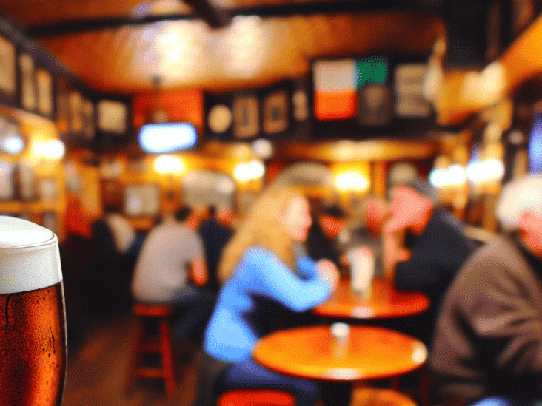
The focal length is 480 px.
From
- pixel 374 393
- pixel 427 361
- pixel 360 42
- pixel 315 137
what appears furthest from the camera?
pixel 315 137

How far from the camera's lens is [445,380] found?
2.39m

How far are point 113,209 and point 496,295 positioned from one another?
8.19m

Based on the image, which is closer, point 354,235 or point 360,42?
point 354,235

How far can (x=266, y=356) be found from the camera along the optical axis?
7.35 ft

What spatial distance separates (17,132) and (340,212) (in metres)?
4.05

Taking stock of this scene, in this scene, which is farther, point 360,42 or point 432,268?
point 360,42

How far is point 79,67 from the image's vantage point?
717cm

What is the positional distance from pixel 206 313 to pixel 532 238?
2945 millimetres

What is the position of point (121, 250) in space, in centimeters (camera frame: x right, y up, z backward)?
(-244, -77, -743)

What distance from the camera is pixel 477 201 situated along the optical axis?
741cm

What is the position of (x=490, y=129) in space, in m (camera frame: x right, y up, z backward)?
(2.74, 0.91, -6.66)

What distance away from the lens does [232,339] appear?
9.20 ft

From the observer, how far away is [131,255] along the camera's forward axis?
7.60m

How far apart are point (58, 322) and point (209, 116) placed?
8.74 metres

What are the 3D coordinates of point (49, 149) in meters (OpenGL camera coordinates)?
(-3.23, 0.76, -6.66)

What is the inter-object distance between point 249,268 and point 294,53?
4.77 m

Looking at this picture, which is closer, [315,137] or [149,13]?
[149,13]

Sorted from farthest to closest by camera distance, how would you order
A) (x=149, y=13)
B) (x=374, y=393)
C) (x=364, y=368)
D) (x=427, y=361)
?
(x=149, y=13), (x=427, y=361), (x=374, y=393), (x=364, y=368)

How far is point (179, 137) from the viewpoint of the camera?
8787mm

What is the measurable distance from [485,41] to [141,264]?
4.06m

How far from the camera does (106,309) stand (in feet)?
24.2

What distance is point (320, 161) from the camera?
1078 centimetres
